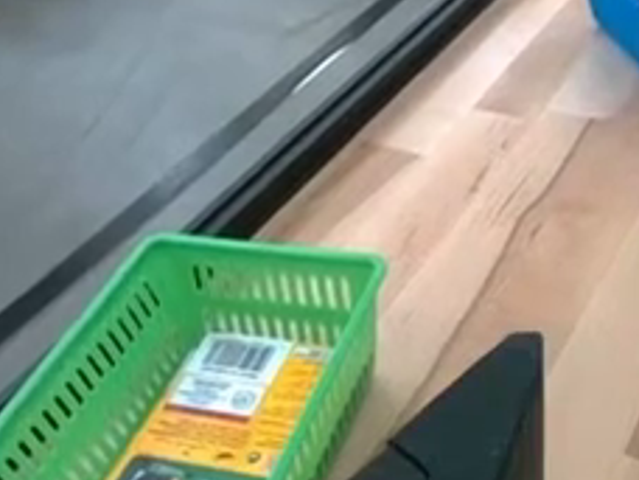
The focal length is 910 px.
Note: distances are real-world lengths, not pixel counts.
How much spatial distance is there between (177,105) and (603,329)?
205.5 centimetres

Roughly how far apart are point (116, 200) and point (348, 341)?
1.800 metres

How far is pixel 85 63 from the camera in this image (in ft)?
8.648

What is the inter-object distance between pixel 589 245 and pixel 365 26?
2123mm

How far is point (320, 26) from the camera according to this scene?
2.535 metres

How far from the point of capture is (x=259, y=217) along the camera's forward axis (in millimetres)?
505

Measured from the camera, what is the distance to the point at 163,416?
389 millimetres

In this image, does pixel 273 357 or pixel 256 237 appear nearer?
pixel 273 357

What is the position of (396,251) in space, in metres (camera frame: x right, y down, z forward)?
(0.040, 0.006, 0.469)

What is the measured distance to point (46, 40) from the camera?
2790 mm

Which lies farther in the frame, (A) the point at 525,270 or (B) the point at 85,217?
(B) the point at 85,217

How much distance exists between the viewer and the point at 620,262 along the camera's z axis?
42.6cm

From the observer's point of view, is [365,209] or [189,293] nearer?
[189,293]

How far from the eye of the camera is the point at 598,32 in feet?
1.942

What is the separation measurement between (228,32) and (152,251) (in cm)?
227.5

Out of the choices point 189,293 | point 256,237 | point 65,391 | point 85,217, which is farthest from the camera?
point 85,217

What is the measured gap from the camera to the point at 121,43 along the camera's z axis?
2686 mm

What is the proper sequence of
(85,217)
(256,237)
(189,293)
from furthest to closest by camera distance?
1. (85,217)
2. (256,237)
3. (189,293)

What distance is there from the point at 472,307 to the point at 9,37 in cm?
267.1

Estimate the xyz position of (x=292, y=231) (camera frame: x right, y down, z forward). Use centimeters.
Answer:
(-1.2, -0.5, 49.9)

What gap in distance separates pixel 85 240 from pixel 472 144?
159.4cm

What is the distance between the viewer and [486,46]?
60.8 centimetres

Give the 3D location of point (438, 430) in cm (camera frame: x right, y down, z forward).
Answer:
(1.0, 1.6, 7.8)
